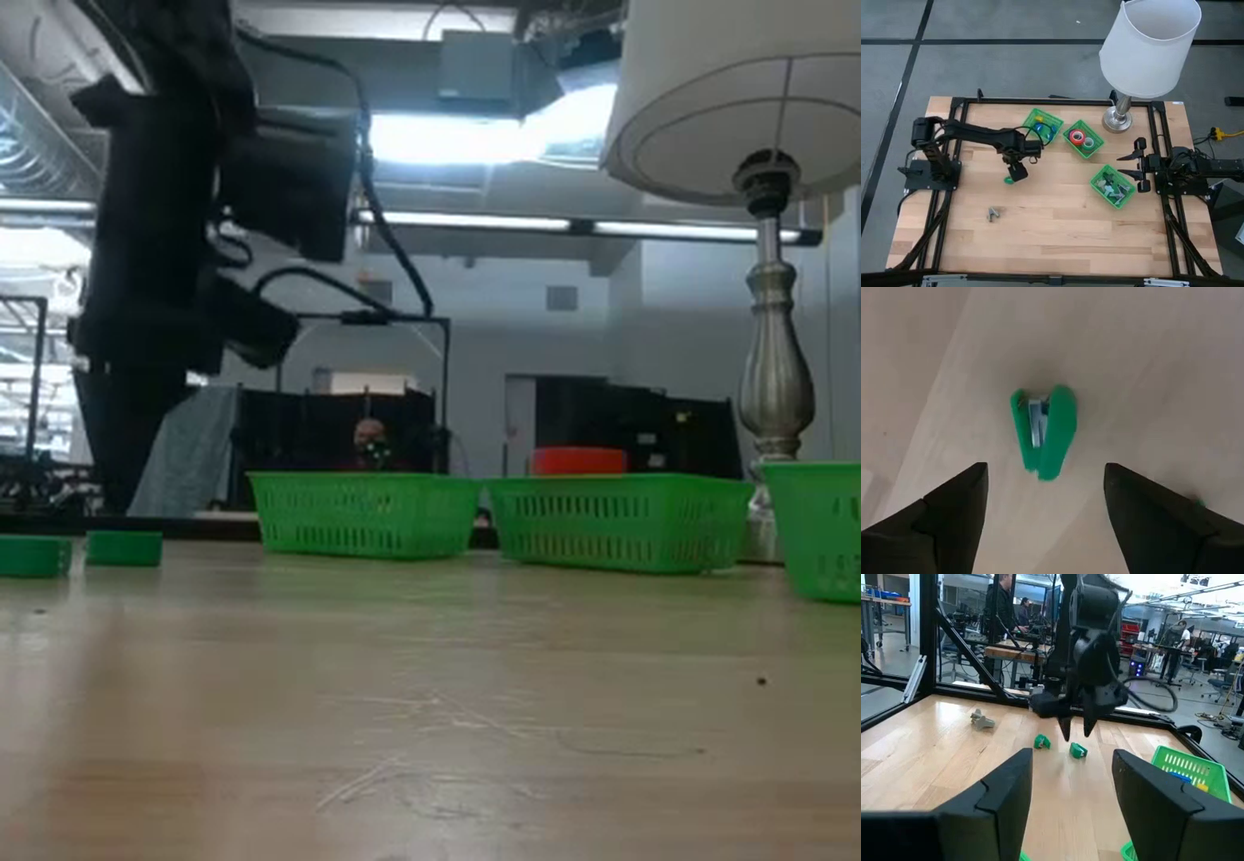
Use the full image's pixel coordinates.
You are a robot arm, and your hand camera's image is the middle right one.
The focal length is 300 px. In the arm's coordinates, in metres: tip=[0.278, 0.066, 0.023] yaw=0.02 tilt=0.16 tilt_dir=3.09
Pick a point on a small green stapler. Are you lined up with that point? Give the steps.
Small green stapler: pixel (1044, 430)
Going straight down, the gripper lands at: (1049, 447)
Gap right in the image ≈ -0.003 m
Gap up in the image ≈ 0.007 m
Image right, in the arm's axes = (cos(yaw), sin(yaw)) = (cos(0.02), sin(0.02)) = (1.000, 0.020)
Image up, in the arm's axes = (-sin(yaw), cos(yaw)) = (-0.020, 1.000)
Move = gap right × image right + gap up × image up = -0.003 × (1.000, 0.020) + 0.007 × (-0.020, 1.000) = (-0.003, 0.007) m
New position = tip + move = (0.278, 0.066) + (-0.003, 0.007) = (0.275, 0.073) m
Length of the move = √((-0.003)² + 0.007²) = 0.008 m
Lined up (within 0.02 m)? 0.008 < 0.02, so yes
